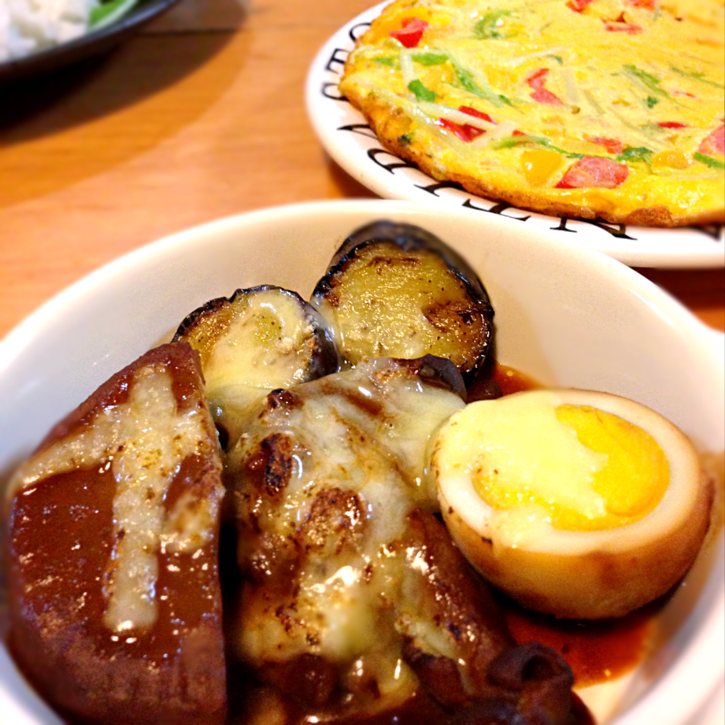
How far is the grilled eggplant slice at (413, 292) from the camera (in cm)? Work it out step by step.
Edges: (310, 301), (490, 301)
Physical size ~ 4.4 cm
Apparent size = 490 - 310 = 180 px
Focal length ~ 960 px
Depth = focal length * physical size / apparent size = 960 * 4.4 / 180 = 23.5 cm
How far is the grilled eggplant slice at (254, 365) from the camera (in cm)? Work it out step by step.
Edges: (209, 408), (326, 324)
Physical size ~ 3.3 cm
Apparent size = sqrt((326 - 209)**2 + (408 - 324)**2) = 144 px
Depth = focal length * physical size / apparent size = 960 * 3.3 / 144 = 22.0 cm
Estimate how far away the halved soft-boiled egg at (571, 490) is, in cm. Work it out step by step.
Edges: (437, 499), (710, 499)
Physical size ~ 5.3 cm
Apparent size = 710 - 437 = 273 px
Depth = focal length * physical size / apparent size = 960 * 5.3 / 273 = 18.6 cm
